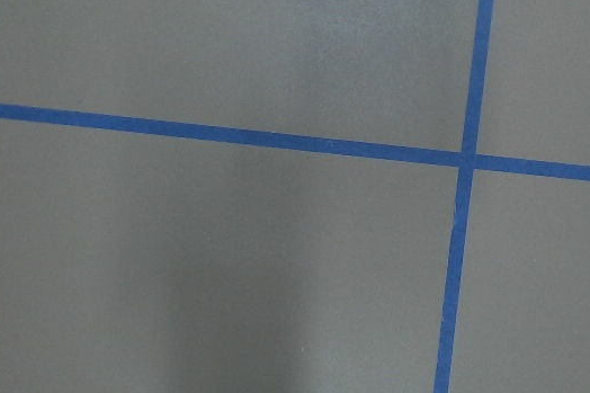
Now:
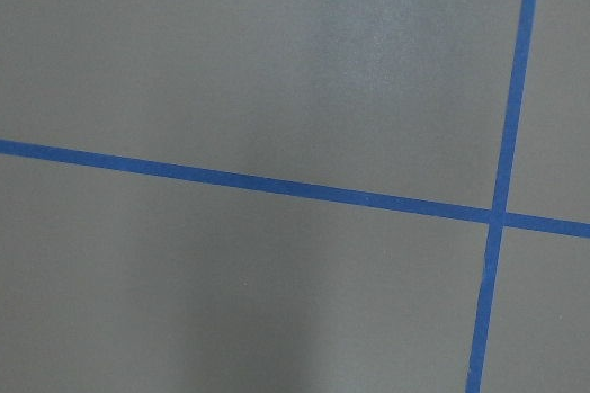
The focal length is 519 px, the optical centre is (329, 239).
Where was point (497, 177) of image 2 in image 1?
[465, 119]
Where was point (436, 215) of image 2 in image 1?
[405, 160]
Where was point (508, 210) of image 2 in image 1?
[478, 151]
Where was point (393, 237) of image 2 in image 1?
[363, 183]
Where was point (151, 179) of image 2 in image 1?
[114, 134]
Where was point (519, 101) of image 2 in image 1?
[486, 41]
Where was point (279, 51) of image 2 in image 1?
out of view
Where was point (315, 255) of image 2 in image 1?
[285, 205]
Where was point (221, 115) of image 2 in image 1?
[183, 65]
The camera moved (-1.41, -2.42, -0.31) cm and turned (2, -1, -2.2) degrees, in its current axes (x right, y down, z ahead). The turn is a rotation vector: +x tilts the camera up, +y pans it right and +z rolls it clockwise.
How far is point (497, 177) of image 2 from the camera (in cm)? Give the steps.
Same point in image 1: (465, 119)
Lens distortion: small
Corrected for the turn = (465, 119) rotated by (-2, 1, 2.2) degrees = (478, 143)
Shift in y = 143 - 177 = -34 px
Pixels from centre = 143 - 239 = -96 px
Depth = (focal length × move down - pixels from centre × move ahead) / shift = (519 × (-2.42) - (-96) × (-0.31)) / (-34) = (-1255.98 - 29.76) / (-34) = -1285.74 / (-34) = 37.8 cm
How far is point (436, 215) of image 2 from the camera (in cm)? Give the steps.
Same point in image 1: (405, 160)
Lens distortion: small
Corrected for the turn = (405, 160) rotated by (-2, 1, 2.2) degrees = (417, 181)
Shift in y = 181 - 215 = -34 px
Pixels from centre = 181 - 239 = -58 px
Depth = (focal length × move down - pixels from centre × move ahead) / shift = (519 × (-2.42) - (-58) × (-0.31)) / (-34) = (-1255.98 - 17.98) / (-34) = -1273.96 / (-34) = 37.5 cm
